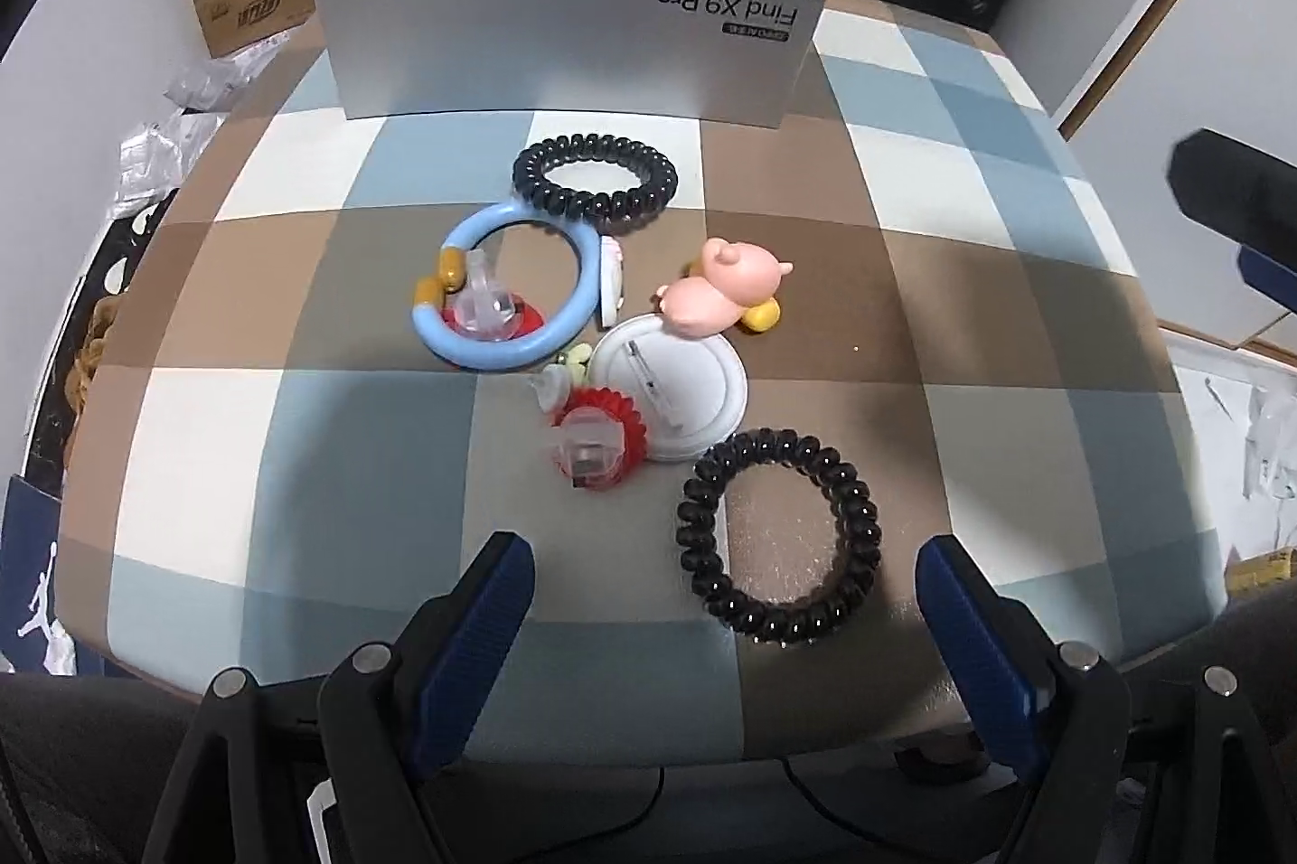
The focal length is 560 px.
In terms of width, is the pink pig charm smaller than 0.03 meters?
Yes
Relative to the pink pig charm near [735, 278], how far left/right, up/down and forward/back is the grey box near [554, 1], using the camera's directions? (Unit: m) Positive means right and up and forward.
(-0.058, +0.099, +0.003)
